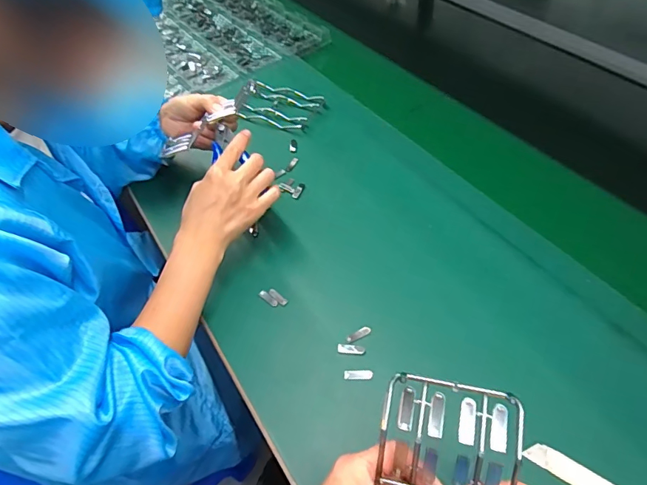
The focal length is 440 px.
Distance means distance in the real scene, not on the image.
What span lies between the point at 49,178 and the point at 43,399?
8.78 inches

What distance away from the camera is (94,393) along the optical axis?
1.211ft

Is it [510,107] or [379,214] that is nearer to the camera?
[379,214]

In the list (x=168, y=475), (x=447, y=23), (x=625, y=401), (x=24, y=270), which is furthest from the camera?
(x=447, y=23)

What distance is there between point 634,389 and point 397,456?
1.039 feet

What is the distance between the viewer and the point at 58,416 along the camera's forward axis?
13.91 inches

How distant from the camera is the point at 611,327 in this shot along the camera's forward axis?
469mm

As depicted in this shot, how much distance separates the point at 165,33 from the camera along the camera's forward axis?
3.221ft

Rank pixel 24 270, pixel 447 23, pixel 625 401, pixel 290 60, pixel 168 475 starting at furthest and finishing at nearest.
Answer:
pixel 447 23 → pixel 290 60 → pixel 168 475 → pixel 625 401 → pixel 24 270

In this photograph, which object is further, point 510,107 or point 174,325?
point 510,107

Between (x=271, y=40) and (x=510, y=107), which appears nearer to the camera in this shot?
(x=271, y=40)

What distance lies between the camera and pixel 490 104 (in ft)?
6.063

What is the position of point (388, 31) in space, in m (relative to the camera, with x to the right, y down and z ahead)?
(0.325, -1.052, 2.181)

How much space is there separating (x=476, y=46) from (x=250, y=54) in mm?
1209

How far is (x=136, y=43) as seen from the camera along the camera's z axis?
41.9 cm

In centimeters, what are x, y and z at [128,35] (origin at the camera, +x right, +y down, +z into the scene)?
(-18.0, -19.2, 41.0)

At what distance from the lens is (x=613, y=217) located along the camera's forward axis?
0.561 m

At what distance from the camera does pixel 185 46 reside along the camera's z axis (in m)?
0.920

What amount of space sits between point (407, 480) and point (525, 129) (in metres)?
1.760

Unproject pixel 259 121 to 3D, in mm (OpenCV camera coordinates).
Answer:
(-106, -201, 731)

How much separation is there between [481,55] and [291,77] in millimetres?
1234

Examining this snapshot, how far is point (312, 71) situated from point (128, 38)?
46.3 cm

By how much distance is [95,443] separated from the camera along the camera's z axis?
0.371 m
